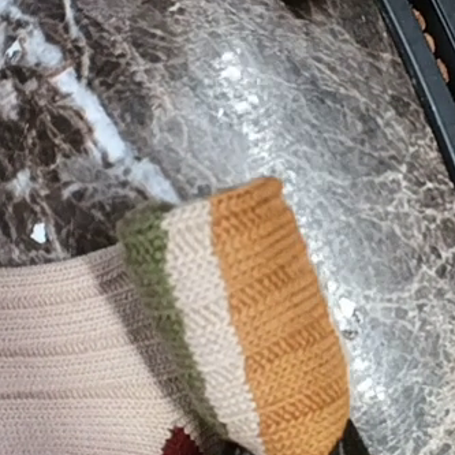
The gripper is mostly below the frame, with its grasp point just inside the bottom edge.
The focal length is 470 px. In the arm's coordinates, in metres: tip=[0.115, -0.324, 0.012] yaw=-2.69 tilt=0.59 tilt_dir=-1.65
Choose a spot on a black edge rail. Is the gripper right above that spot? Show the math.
Black edge rail: pixel (439, 105)
Where the gripper would land: (295, 439)
Gap right in the image ≈ 0.046 m
Gap up in the image ≈ 0.077 m
Image right, in the arm's axes = (cos(yaw), sin(yaw)) = (cos(-2.69), sin(-2.69)) = (-0.900, -0.436)
Image up, in the arm's axes = (-sin(yaw), cos(yaw)) = (0.436, -0.900)
Move = gap right * image right + gap up * image up = 0.046 * (-0.900, -0.436) + 0.077 * (0.436, -0.900) = (-0.008, -0.089) m
Goal = tip + move = (0.115, -0.324) + (-0.008, -0.089) = (0.107, -0.413) m
Length of the move = sqrt((-0.008)^2 + (-0.089)^2) = 0.089 m
Lined up (within 0.02 m)? 0.089 >= 0.02, so no
